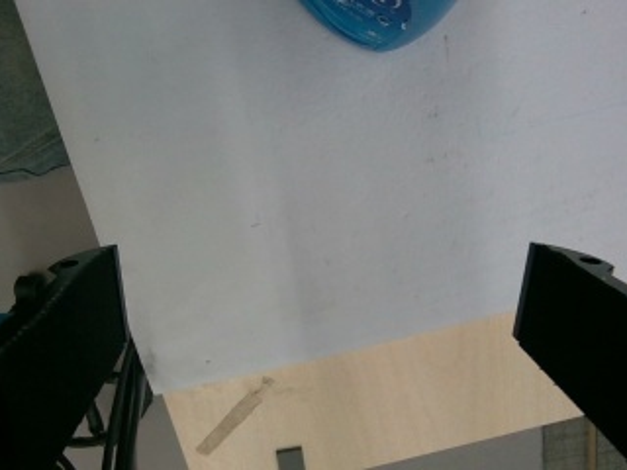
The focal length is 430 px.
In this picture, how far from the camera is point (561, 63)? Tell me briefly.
About 27.2 cm.

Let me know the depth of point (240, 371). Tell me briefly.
Maybe 28.8 cm.

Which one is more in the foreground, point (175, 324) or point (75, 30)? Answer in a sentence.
Point (75, 30) is nearer.

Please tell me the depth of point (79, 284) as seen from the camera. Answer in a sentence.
The depth is 7.7 cm.

